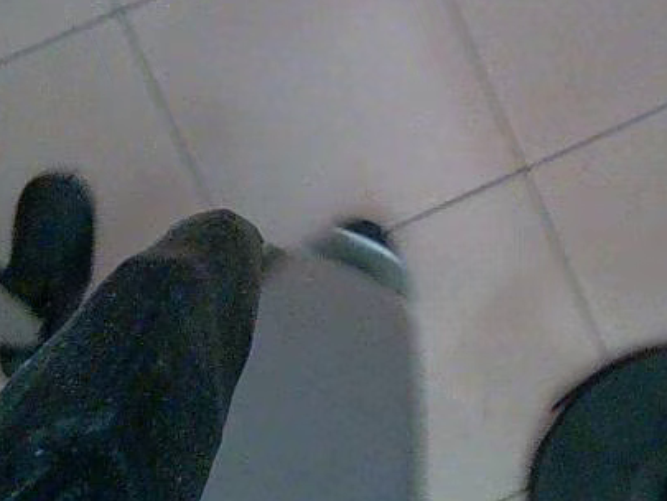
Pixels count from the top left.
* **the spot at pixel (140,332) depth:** 3 inches
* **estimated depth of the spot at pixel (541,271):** 26 inches
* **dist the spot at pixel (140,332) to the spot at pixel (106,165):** 25 inches
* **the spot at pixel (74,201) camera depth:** 26 inches
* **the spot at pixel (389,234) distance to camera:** 26 inches
